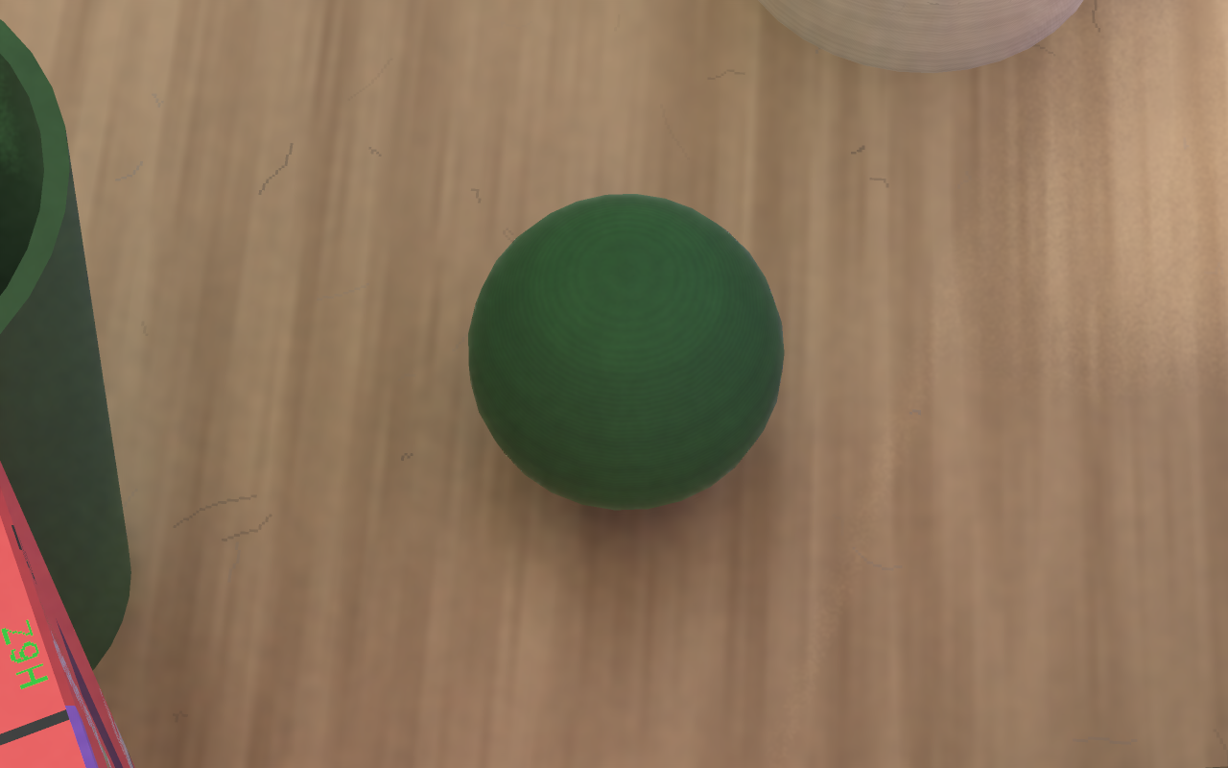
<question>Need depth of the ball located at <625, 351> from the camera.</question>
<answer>About 386 mm.</answer>
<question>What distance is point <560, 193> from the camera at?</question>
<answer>About 452 mm.</answer>
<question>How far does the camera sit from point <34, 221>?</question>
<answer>About 357 mm.</answer>
